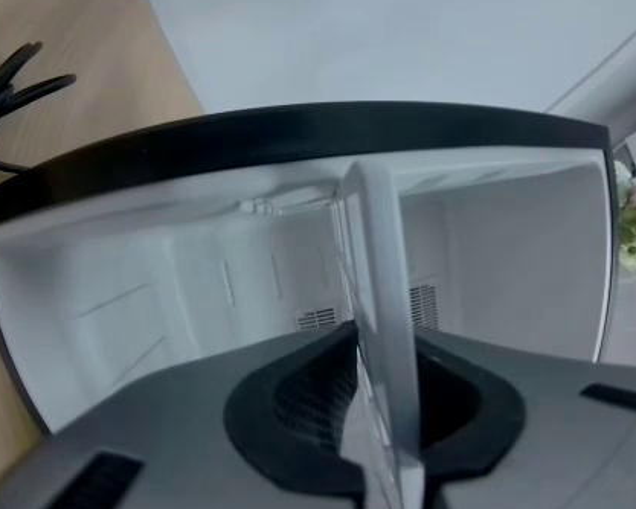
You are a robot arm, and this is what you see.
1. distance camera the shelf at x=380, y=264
around 5.9 cm
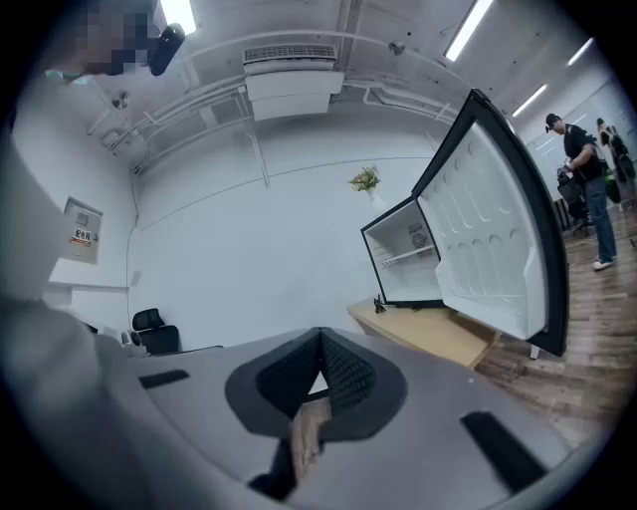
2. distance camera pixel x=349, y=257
around 131.7 cm
